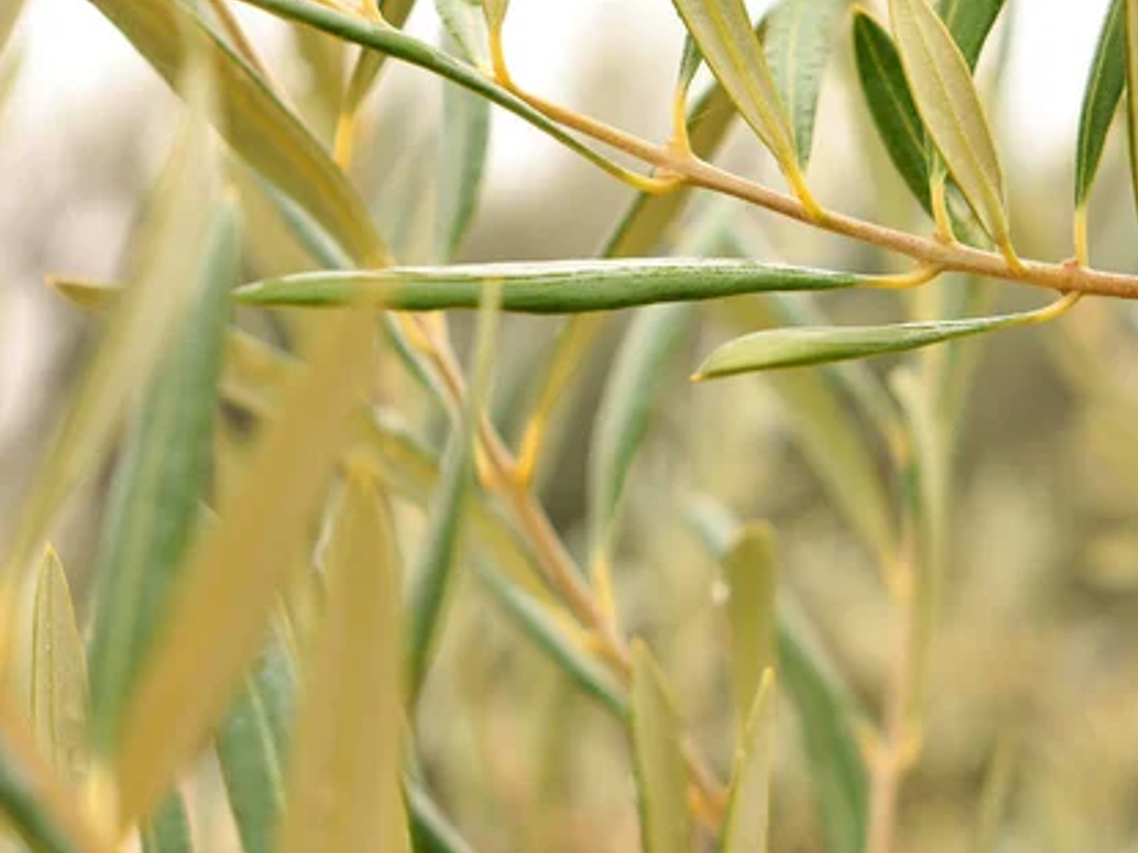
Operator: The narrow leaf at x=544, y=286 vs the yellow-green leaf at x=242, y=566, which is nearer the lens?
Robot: The yellow-green leaf, it seems.
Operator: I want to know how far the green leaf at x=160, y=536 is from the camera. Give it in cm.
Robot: Somewhere near 18.5 centimeters.
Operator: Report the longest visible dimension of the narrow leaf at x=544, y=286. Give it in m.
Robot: 0.049 meters end to end.
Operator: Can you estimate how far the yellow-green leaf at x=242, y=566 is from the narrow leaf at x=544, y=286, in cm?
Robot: Roughly 5.8 centimeters.
